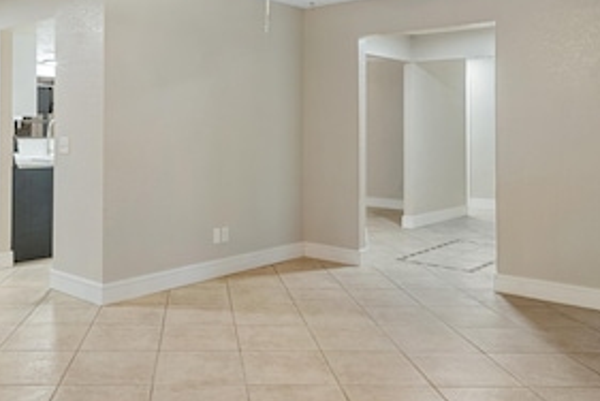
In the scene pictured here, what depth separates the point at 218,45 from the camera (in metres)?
5.02

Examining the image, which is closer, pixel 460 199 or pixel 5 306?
pixel 5 306

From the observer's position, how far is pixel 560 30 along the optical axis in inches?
184

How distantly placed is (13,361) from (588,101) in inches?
164

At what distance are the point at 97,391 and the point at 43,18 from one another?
10.1ft

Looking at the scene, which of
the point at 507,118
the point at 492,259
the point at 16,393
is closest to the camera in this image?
the point at 16,393

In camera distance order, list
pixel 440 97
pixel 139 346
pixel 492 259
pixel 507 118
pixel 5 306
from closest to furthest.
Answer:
pixel 139 346, pixel 5 306, pixel 507 118, pixel 492 259, pixel 440 97

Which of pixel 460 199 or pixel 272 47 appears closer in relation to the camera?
pixel 272 47

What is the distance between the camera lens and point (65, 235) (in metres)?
4.46

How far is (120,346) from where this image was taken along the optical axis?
351 centimetres

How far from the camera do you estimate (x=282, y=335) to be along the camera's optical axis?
12.7ft

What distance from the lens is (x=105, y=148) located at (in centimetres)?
412

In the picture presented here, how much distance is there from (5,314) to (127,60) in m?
1.97

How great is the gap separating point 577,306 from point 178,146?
3131 millimetres

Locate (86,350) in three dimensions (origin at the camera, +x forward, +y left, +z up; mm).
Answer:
(3417, 1234, -852)

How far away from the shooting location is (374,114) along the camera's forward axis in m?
9.66

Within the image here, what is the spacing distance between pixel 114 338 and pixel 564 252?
3.29 meters

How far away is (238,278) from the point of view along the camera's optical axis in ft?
17.0

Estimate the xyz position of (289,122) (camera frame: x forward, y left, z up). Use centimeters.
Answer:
(590, 13, 78)

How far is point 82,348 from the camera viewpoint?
3.44 meters

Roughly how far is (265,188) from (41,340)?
8.57ft

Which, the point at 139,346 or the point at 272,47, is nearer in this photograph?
the point at 139,346

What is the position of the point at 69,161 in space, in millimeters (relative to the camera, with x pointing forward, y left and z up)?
(4349, 1754, 298)
